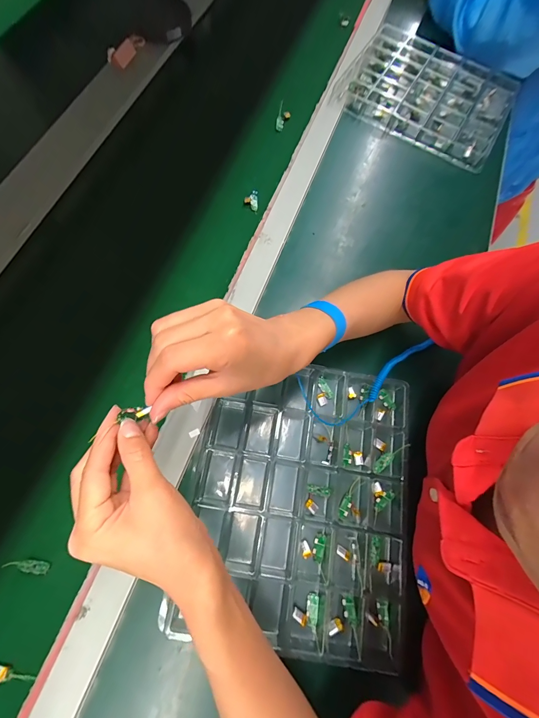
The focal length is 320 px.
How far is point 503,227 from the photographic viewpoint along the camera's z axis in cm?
107.1

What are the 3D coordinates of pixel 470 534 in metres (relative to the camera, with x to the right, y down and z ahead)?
(0.136, 0.119, 0.217)

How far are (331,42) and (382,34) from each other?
17.9 centimetres

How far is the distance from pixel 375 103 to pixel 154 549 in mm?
724

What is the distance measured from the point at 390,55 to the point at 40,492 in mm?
1253

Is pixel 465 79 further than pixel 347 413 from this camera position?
Yes

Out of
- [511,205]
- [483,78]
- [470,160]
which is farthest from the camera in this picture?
[511,205]

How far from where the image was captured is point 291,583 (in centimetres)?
32.3

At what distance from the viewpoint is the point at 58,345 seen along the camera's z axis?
858mm

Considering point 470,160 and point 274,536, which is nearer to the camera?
point 274,536

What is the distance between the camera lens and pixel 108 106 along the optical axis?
0.58 m

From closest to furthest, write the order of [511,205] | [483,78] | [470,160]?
1. [470,160]
2. [483,78]
3. [511,205]

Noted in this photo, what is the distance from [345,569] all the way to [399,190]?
0.56m

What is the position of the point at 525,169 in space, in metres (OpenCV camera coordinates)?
(0.623, -0.462, 0.784)

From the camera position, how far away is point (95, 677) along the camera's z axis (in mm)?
306

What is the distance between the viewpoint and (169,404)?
225 millimetres

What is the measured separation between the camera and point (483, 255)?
1.005 feet

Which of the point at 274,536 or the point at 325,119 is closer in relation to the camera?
the point at 274,536

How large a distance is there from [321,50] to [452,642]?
3.852 ft

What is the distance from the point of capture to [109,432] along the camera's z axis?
0.733 feet

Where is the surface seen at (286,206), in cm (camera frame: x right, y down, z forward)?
(2.7, -23.7, 49.8)

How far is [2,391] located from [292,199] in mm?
825

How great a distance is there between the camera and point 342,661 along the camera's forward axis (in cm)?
30.6
